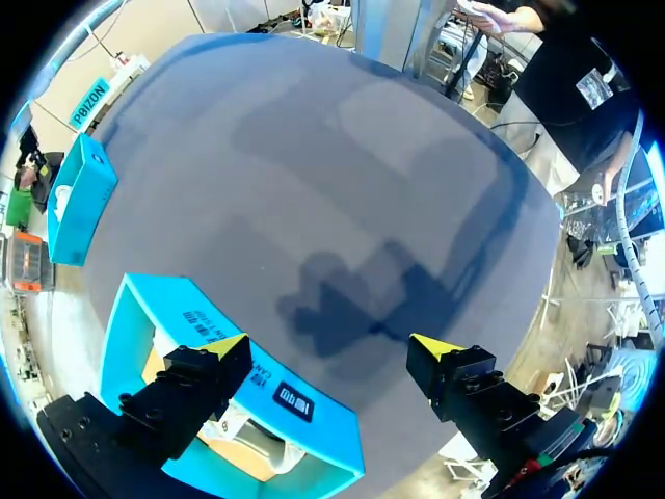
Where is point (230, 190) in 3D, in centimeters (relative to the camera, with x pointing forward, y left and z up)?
(34.1, 17.3, 11.0)

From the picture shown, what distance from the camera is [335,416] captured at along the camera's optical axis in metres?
0.249

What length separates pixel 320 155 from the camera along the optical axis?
0.345 meters

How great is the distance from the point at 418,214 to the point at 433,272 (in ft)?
0.314

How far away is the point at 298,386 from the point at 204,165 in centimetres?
41.9

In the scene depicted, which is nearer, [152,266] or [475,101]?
[152,266]

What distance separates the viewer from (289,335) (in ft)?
1.014

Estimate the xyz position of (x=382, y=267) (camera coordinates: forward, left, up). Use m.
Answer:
(0.320, -0.078, -0.019)

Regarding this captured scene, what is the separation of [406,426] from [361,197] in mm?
406

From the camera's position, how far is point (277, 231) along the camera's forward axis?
0.330 meters

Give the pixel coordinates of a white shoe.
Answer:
[244, 430]

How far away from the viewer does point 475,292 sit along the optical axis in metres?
0.311

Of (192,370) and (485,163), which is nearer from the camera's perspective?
(192,370)

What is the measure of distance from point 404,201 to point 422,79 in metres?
1.643

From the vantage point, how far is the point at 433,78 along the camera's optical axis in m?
1.199

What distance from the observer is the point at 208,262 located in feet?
1.067

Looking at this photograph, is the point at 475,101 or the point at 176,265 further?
the point at 475,101

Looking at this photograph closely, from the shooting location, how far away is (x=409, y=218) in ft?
1.077
